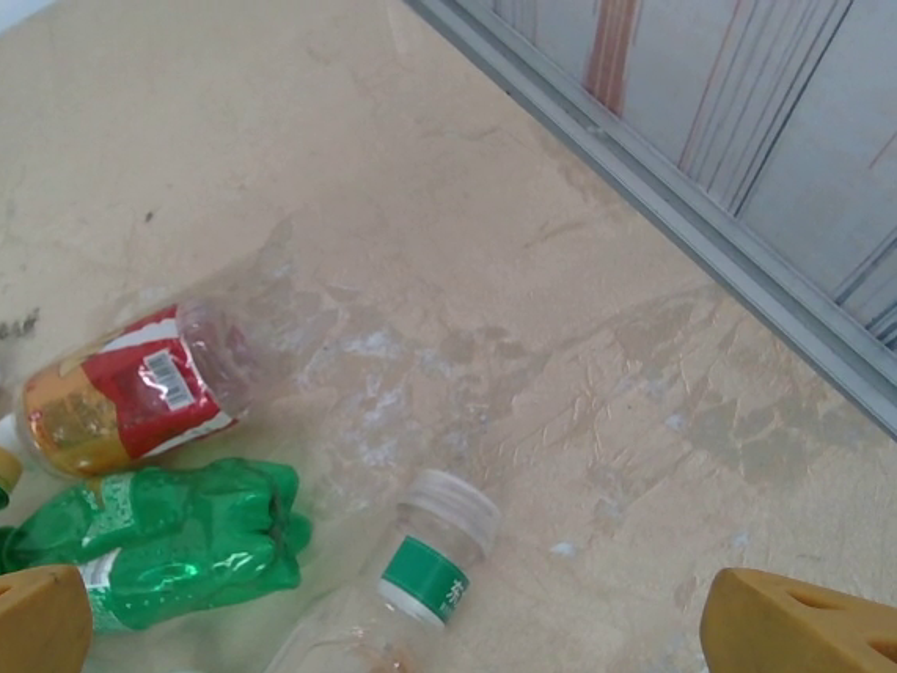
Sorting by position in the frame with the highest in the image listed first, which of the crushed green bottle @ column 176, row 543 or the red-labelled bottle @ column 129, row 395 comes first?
the red-labelled bottle

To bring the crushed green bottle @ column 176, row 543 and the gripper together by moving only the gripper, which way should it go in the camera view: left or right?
left

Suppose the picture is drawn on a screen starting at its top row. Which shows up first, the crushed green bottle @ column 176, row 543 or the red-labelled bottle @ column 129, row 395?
the red-labelled bottle

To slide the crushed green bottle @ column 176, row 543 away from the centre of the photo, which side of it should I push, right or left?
right

